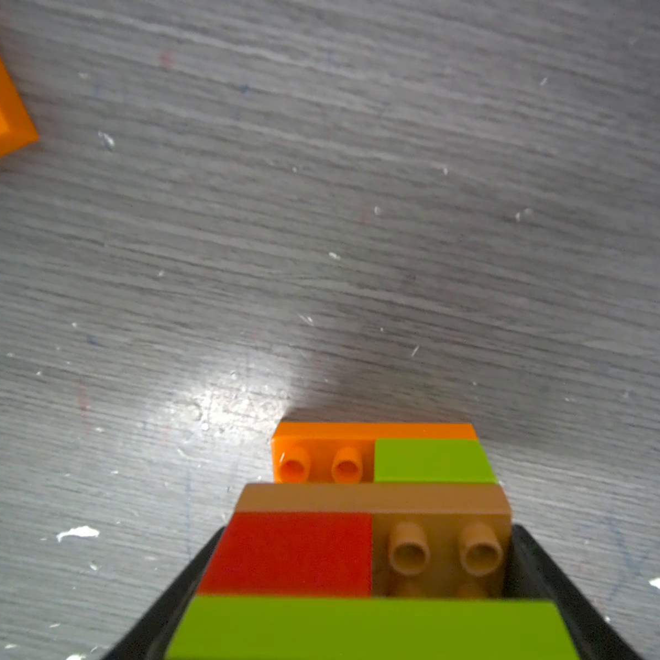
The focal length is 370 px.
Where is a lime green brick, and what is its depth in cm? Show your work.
Pixel: (230, 626)
Opposite edges: (179, 628), (565, 628)
Size in the image = 565 - 179 = 386 px
Real size ~ 5.9 cm
Depth = focal length * real size / size in the image = 370 * 5.9 / 386 = 5.7 cm
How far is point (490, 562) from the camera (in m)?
0.081
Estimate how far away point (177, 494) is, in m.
0.128
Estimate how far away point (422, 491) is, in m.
0.085
